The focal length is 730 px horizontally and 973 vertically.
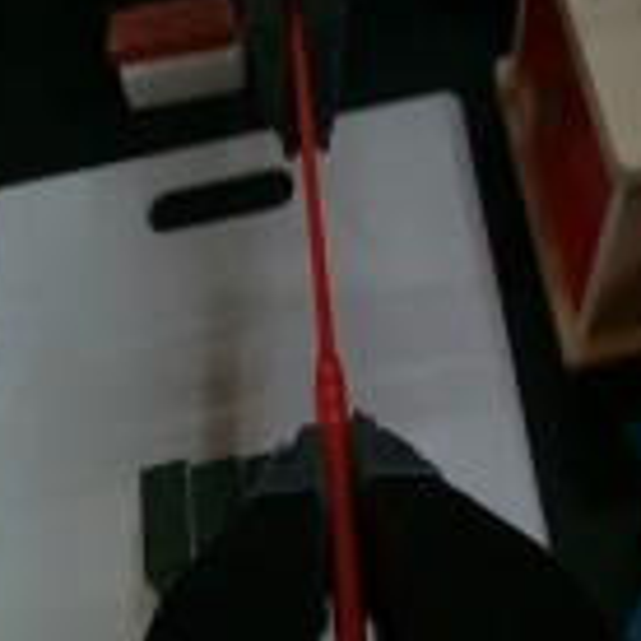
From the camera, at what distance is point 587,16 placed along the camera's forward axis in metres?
0.27

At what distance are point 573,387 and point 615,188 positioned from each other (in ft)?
0.30

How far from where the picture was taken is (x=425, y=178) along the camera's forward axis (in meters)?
0.38

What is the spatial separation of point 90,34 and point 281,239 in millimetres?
174

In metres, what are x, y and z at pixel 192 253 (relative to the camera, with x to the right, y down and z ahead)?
(-0.067, -0.026, 0.380)

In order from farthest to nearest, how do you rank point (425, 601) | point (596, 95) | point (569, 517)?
point (569, 517) > point (596, 95) > point (425, 601)

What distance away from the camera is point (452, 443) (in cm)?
32.5

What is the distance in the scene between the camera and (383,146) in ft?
1.29

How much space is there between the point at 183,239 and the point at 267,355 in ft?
0.24

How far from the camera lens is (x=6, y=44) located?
0.46 m

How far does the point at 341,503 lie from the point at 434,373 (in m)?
0.23

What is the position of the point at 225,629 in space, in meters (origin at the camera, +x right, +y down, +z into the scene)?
(-0.011, 0.026, 0.078)

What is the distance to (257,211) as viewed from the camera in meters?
0.39

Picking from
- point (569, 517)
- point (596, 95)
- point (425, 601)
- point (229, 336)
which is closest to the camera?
point (425, 601)

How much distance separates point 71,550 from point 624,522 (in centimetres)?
24.2

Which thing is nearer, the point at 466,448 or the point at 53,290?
the point at 466,448

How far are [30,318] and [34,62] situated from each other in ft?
0.46

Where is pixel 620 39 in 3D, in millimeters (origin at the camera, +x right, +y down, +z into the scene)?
(107, -75, 266)

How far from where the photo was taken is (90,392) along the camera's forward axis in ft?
1.16

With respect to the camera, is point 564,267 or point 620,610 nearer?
point 620,610

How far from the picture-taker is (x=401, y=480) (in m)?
0.11

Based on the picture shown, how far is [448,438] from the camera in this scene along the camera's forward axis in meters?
0.33

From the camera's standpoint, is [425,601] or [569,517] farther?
[569,517]
